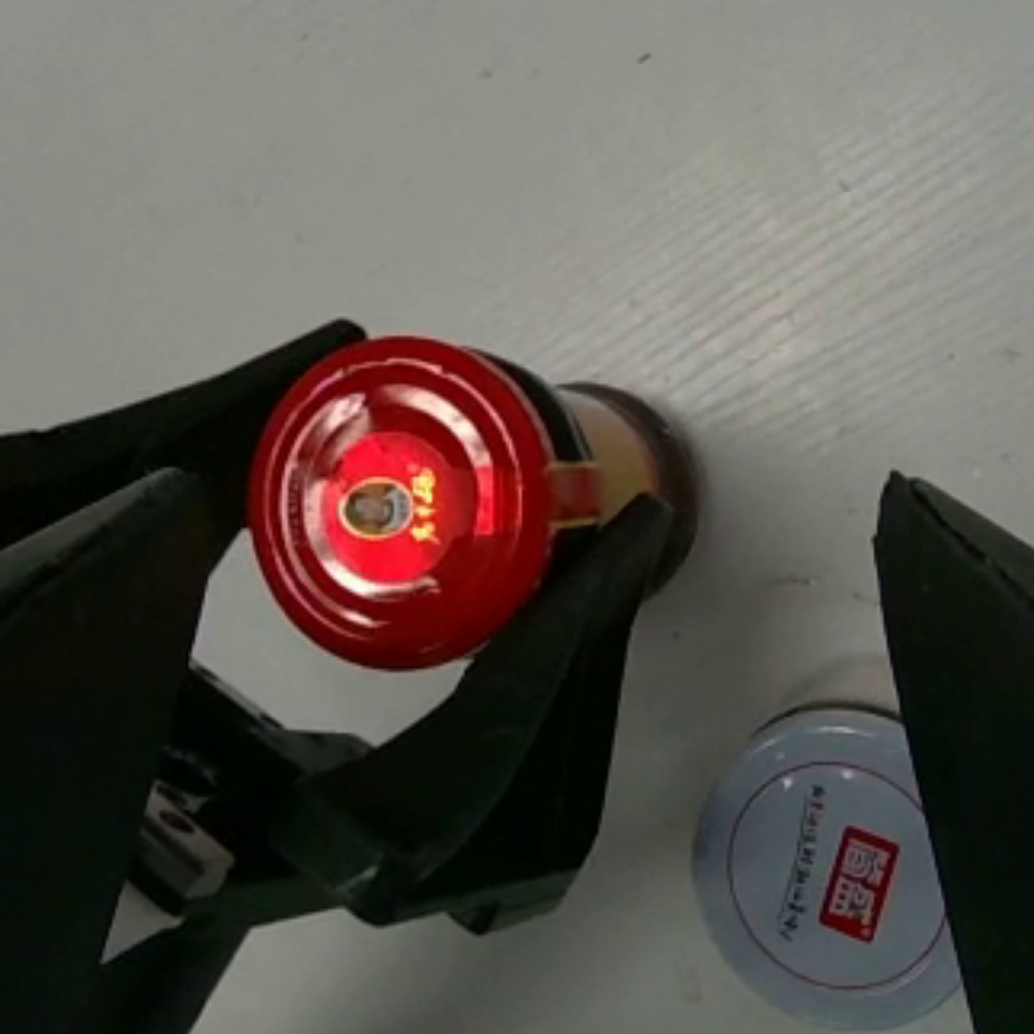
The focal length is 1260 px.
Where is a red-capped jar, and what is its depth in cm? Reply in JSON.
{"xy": [424, 475], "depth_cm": 24.2}
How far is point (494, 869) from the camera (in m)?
0.226
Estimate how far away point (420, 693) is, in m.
0.384
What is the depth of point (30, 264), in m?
0.447
